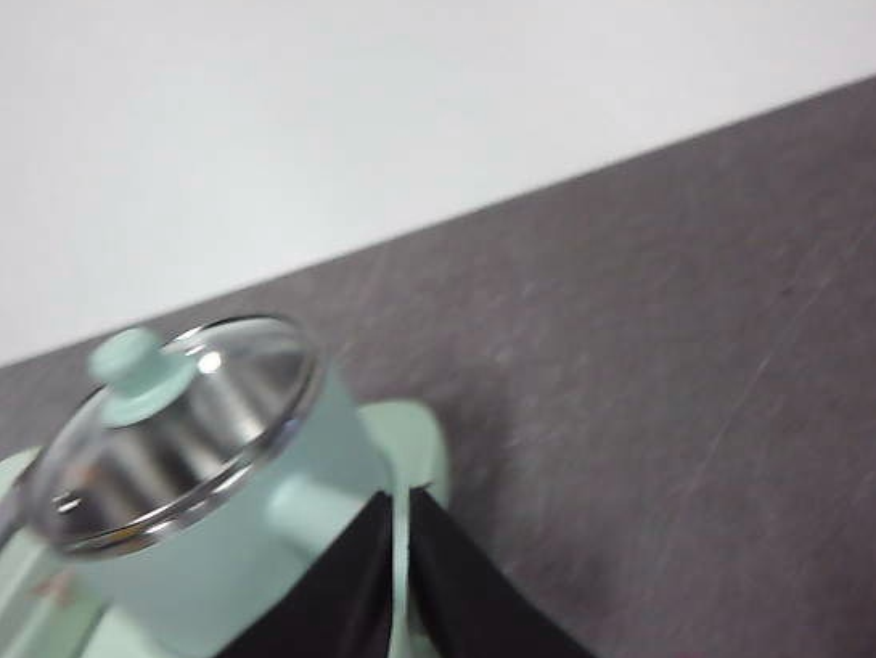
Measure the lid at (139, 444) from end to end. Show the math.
Real span: about 14.7 cm
Edge pixels: (44, 536), (273, 317)
Span in the image = sqrt((273 - 44)^2 + (536 - 317)^2) = 317 px
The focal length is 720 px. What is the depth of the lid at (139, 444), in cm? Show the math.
Depth = focal length * real span / span in the image = 720 * 14.7 / 317 = 33.4 cm
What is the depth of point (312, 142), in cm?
76.0
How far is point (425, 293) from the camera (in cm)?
66.0
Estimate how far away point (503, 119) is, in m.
0.71
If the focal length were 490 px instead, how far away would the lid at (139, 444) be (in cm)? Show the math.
Depth = focal length * real span / span in the image = 490 * 14.7 / 317 = 22.7 cm
